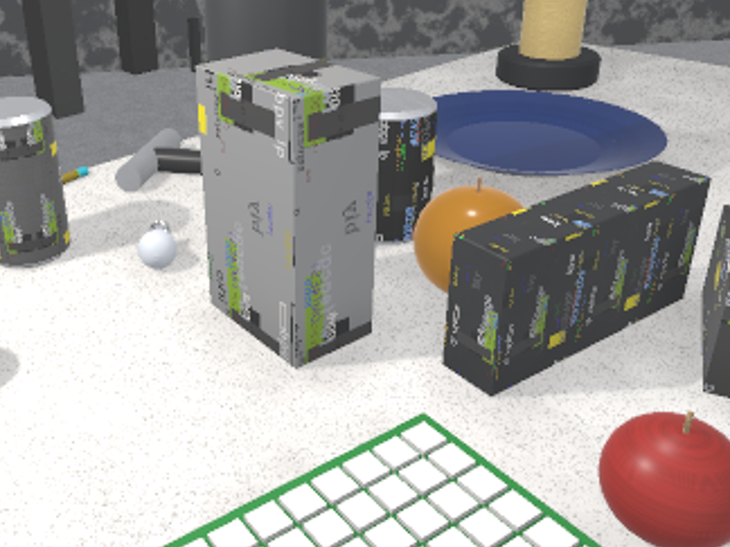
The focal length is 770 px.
If I drew a straight line from the spot at <305, 449> to the can @ <16, 181>, how long would it be?
The distance is about 0.295 meters.
For this image, determine the depth of the spot at <442, 70>.
Close to 1.088 meters.
the camera and the can @ <16, 181> more than 0.96 meters apart? True or false?
false
how far the spot at <316, 518> from the spot at <571, 383>
Roughly 0.194 meters.
Depth reading at the spot at <316, 518>?
I'd say 0.358 meters.
